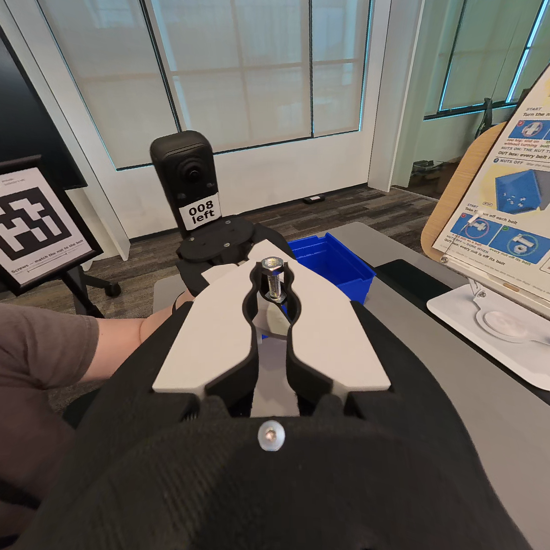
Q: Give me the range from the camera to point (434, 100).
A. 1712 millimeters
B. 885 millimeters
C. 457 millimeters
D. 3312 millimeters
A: D
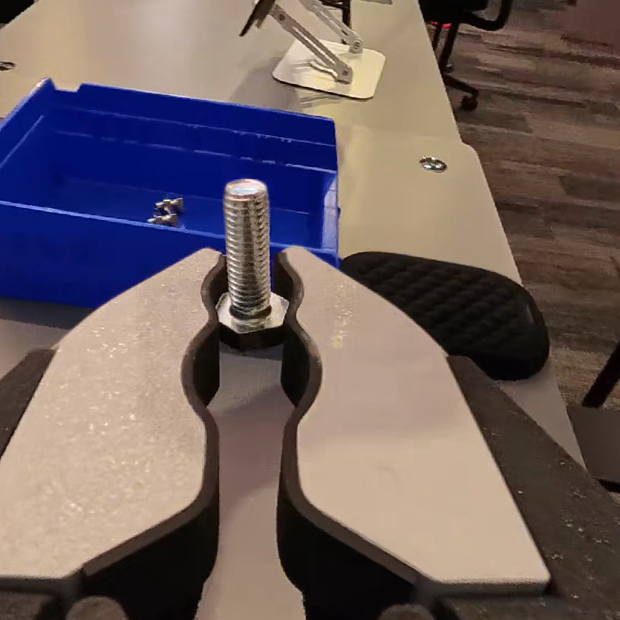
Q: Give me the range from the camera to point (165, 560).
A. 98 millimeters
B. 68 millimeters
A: B
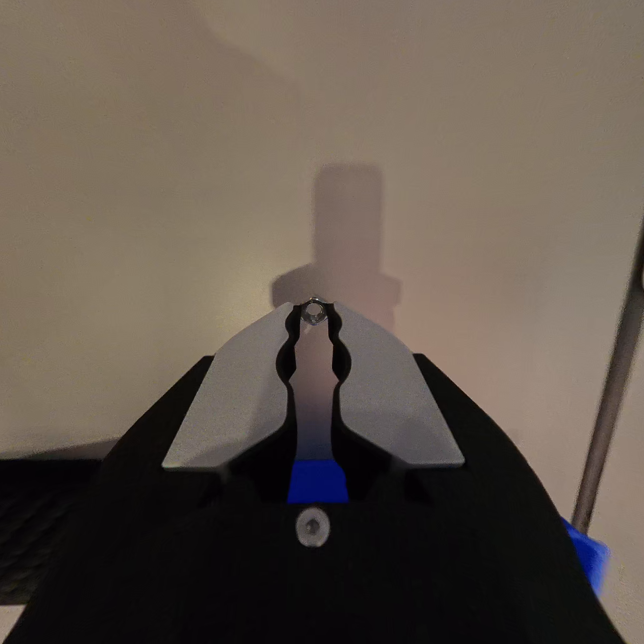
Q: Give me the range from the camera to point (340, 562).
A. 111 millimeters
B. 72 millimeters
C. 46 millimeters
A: C
